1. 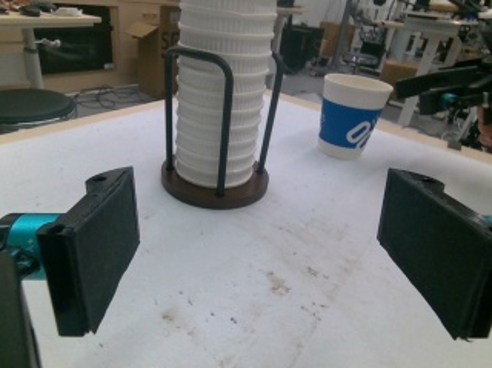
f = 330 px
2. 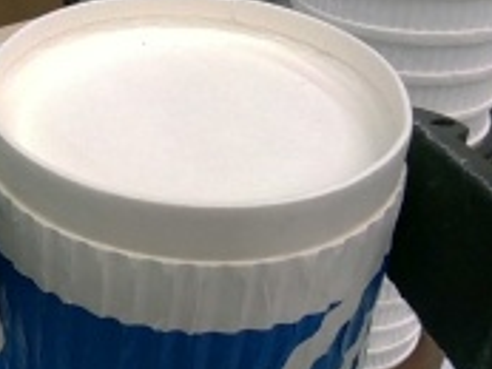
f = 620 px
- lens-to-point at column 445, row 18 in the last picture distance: 198 mm.
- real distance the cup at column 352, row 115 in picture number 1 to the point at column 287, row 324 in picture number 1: 272 mm.
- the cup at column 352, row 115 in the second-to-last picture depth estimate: 395 mm.
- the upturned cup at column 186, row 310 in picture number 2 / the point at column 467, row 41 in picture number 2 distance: 162 mm.
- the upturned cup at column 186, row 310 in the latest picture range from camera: 71 mm.
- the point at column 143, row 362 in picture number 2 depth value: 74 mm.
